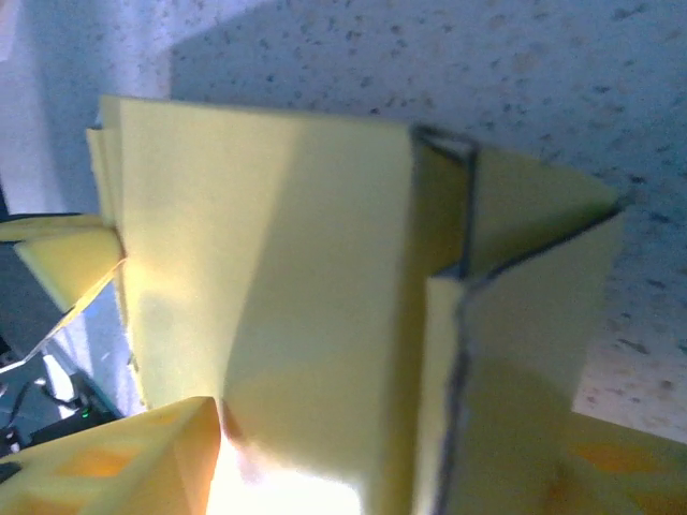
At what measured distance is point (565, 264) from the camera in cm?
6.4

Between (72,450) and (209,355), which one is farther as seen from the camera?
(209,355)

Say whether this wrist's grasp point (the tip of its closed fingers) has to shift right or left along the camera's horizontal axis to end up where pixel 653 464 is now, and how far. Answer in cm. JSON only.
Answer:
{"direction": "right", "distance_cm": 4.5}

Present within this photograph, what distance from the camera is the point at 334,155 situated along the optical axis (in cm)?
8.9

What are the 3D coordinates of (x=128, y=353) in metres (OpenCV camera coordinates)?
(-0.180, 0.076, 0.347)

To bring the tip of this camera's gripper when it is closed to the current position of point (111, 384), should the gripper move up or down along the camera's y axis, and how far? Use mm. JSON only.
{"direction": "down", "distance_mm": 90}

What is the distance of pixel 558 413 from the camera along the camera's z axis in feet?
0.224

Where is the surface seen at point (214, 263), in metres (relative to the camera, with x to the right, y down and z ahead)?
(-0.041, 0.000, 0.132)

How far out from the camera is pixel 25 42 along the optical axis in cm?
32.2

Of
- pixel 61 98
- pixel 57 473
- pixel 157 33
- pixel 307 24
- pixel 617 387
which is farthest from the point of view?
pixel 61 98

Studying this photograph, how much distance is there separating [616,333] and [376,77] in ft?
0.275

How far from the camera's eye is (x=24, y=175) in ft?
1.478

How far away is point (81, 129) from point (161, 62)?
0.457ft

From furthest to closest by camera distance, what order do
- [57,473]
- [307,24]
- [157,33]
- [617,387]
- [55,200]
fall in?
[55,200] → [157,33] → [307,24] → [617,387] → [57,473]

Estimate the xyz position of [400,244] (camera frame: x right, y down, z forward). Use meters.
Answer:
(0.010, -0.003, 0.076)

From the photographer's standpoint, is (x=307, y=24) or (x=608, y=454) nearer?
(x=608, y=454)

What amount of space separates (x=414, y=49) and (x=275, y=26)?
55 millimetres

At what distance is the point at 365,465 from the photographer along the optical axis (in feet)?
0.269

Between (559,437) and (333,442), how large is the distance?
0.044m

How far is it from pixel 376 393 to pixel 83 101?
0.942 ft

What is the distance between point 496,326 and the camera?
0.187 feet

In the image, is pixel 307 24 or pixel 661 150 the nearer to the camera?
pixel 661 150

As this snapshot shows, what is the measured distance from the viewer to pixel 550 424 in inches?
2.62

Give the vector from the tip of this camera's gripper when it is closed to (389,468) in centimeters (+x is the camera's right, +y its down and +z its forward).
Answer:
(0.7, 0.4, -1.5)

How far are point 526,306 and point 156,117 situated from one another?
0.152m

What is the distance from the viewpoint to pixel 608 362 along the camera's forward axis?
90 mm

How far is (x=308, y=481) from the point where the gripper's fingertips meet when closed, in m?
0.018
